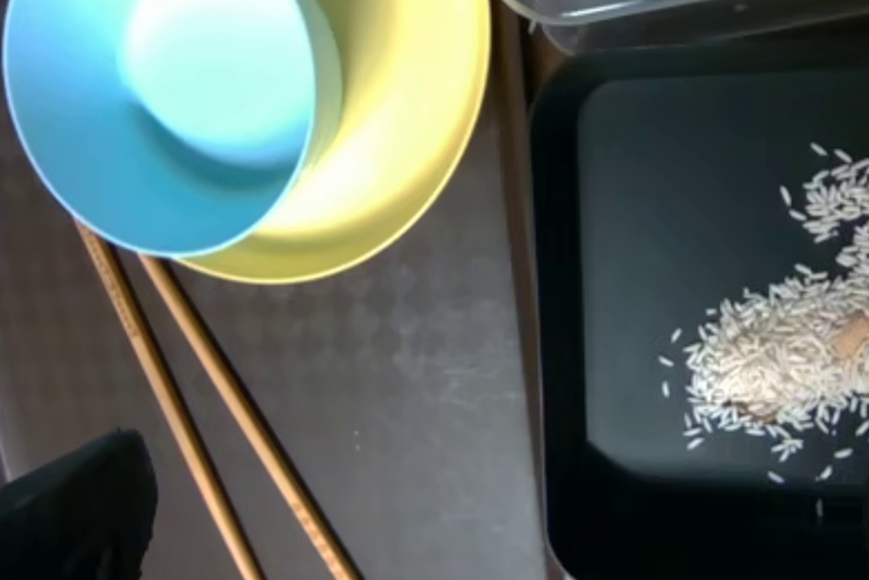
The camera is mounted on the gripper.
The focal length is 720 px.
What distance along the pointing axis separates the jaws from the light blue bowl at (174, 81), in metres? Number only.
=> 0.215
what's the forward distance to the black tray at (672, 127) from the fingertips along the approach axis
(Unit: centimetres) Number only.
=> 17.1
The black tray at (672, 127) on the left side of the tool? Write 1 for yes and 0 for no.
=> 0
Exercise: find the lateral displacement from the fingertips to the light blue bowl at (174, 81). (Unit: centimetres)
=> left 13.2
